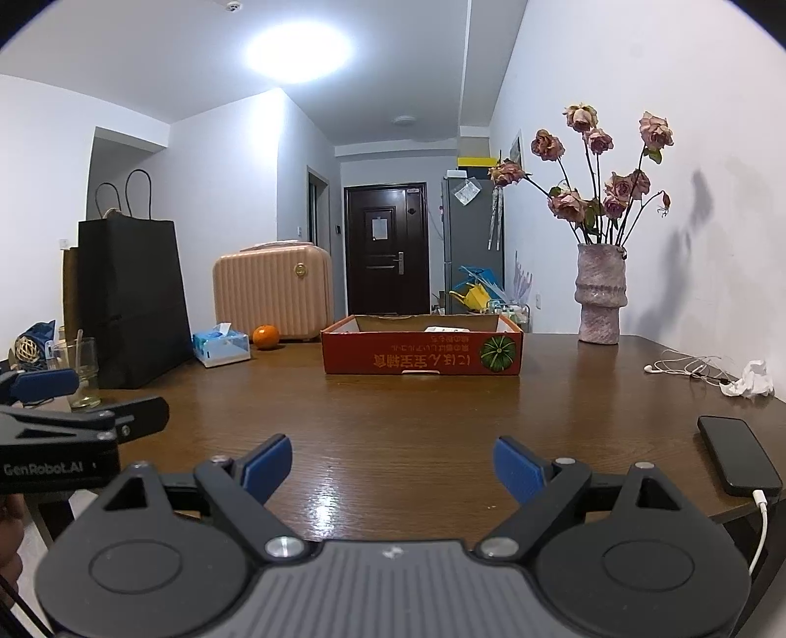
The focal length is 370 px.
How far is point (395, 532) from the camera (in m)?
0.221
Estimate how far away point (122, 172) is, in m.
2.819
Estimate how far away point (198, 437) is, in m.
0.355
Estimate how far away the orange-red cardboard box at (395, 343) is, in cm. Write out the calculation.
Actual size ≈ 31.2 cm
Edges: (322, 343), (522, 345)
Size in pixels = √((522 - 322)² + (345 - 343)²) = 200 px
Depth = focal length · actual size / size in pixels = 370 · 31.2 / 200 = 57.7 cm
